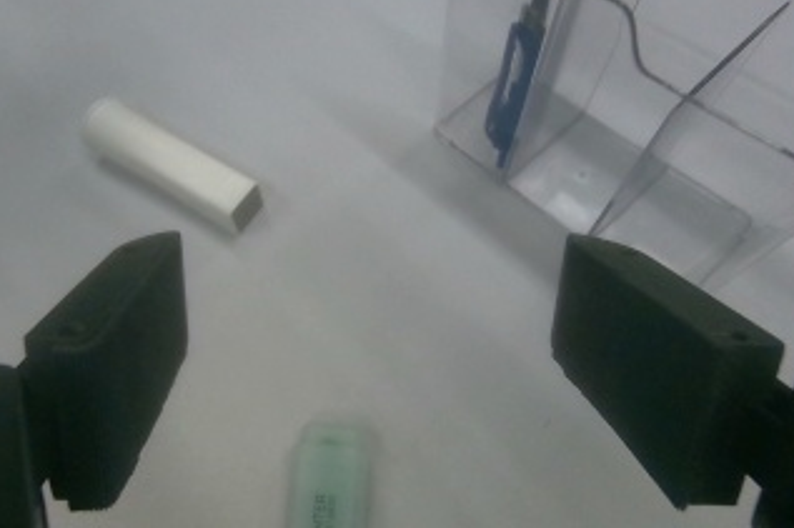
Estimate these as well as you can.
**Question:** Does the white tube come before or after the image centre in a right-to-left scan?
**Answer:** after

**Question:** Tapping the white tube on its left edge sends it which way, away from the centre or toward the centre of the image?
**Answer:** toward the centre

